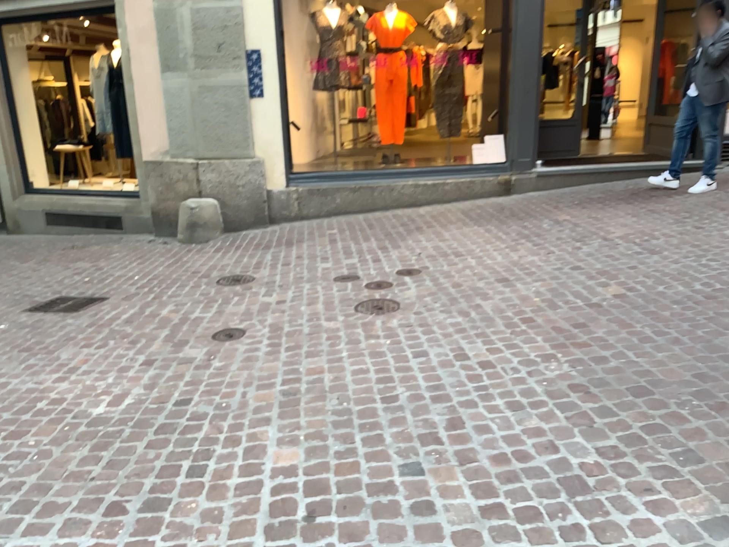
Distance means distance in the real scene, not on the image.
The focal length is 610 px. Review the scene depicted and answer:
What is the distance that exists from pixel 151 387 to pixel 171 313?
116cm

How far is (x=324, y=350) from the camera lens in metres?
3.25

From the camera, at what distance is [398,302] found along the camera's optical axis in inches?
153

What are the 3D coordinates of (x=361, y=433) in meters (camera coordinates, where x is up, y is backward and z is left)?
(-0.63, -2.42, -0.01)

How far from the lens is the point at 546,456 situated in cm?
217

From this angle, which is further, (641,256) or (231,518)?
(641,256)

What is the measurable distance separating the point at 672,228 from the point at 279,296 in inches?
126

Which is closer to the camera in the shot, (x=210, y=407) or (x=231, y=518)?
(x=231, y=518)

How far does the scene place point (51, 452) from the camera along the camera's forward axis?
244 cm

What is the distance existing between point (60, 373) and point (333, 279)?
195 centimetres

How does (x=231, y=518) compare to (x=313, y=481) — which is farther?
(x=313, y=481)

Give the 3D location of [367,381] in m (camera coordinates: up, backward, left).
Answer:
(-0.50, -2.85, -0.04)

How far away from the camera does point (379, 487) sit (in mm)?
2078

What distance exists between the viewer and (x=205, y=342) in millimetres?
3523

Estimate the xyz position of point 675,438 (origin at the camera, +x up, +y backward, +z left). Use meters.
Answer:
(-0.60, -2.20, -1.14)

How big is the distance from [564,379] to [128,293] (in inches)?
130

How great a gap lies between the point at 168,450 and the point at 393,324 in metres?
1.52

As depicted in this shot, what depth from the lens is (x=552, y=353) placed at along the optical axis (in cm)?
296

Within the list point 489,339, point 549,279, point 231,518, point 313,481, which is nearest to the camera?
point 231,518

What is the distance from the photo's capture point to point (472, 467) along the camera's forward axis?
84.5 inches

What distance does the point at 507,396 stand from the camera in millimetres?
2605

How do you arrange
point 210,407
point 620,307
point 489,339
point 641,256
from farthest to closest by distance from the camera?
point 641,256, point 620,307, point 489,339, point 210,407

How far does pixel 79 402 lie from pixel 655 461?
8.09 feet
